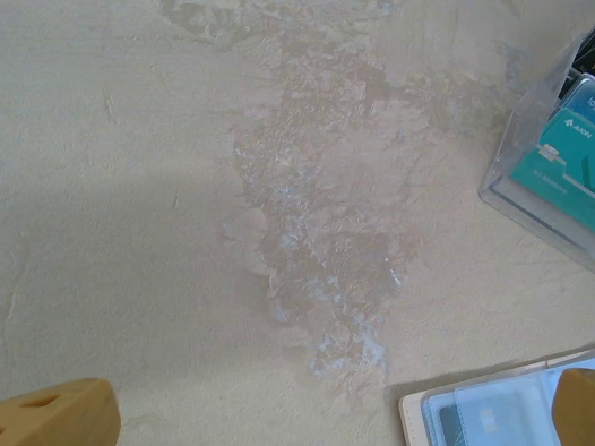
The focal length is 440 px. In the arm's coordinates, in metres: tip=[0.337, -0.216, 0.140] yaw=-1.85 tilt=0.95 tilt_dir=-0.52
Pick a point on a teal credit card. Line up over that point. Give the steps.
Teal credit card: pixel (578, 169)
Going straight down, the gripper lands at: (243, 420)
Error right in the image ~ 0.198 m
Error up in the image ~ 0.155 m
Image right, in the arm's axes = (cos(yaw), sin(yaw)) = (cos(-1.85), sin(-1.85)) = (-0.276, -0.961)
Image up, in the arm's axes = (-sin(yaw), cos(yaw)) = (0.961, -0.276)
Move = error right * image right + error up * image up = 0.198 * (-0.276, -0.961) + 0.155 * (0.961, -0.276) = (0.094, -0.233) m
Target = tip + move = (0.337, -0.216) + (0.094, -0.233) = (0.431, -0.449) m
Length of the move = sqrt(0.094**2 + (-0.233)**2) = 0.251 m
Already lined up (within 0.02 m)? 0.251 >= 0.02, so no
